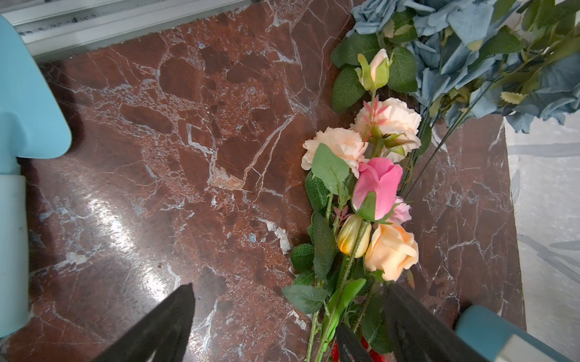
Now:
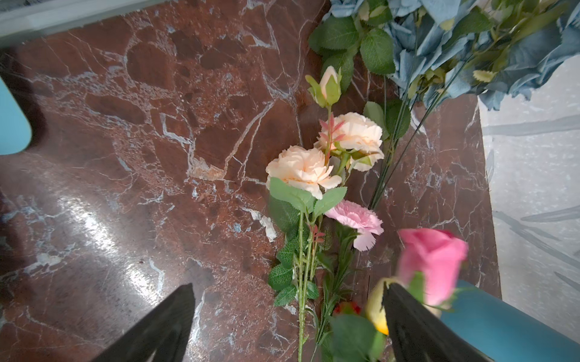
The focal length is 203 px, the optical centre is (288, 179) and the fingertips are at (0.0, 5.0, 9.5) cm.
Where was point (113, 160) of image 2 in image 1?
[140, 166]
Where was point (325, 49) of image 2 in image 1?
[347, 65]
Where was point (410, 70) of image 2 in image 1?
[433, 88]
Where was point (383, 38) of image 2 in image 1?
[406, 56]
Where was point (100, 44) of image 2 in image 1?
[136, 58]
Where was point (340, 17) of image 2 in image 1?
[364, 34]
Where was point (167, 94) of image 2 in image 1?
[194, 106]
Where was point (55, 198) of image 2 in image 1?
[86, 200]
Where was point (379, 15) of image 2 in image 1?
[403, 33]
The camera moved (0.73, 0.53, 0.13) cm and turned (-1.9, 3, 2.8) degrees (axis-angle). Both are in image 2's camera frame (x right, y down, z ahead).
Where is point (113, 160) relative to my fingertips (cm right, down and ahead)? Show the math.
In image 1: (140, 166)
Lens distortion: small
Without the rotation = (140, 166) rotated by (1.9, -3, -2.8) degrees = (122, 166)
Disparity in x = 122 - 113 = 9 px, too small to triangulate
Estimated depth ≈ 17.0 cm
Right of the camera = (x - centre x) * depth / focal length = (113 - 288) * 17.0 / 203 = -14.7 cm
Down from the camera = (y - centre y) * depth / focal length = (160 - 179) * 17.0 / 203 = -1.6 cm
From the fingertips = (right, down, depth) - fingertips = (-14.7, -1.6, 17.0) - (0.0, 5.0, 9.5) = (-14.7, -6.6, 7.5) cm
Would the fingertips close on that exact spot? no
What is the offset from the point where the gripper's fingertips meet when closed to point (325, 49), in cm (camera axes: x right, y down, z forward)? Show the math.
In image 1: (347, 65)
Lens distortion: small
Without the rotation = (347, 65) rotated by (1.9, -3, -2.8) degrees = (331, 55)
Disparity in x = 331 - 325 = 6 px, too small to triangulate
Estimated depth ≈ 22.7 cm
Right of the camera ≈ 4.1 cm
Down from the camera ≈ -13.6 cm
From the fingertips = (right, down, depth) - fingertips = (4.1, -13.6, 22.7) - (0.0, 5.0, 9.5) = (4.1, -18.6, 13.2) cm
Would the fingertips close on that exact spot? no
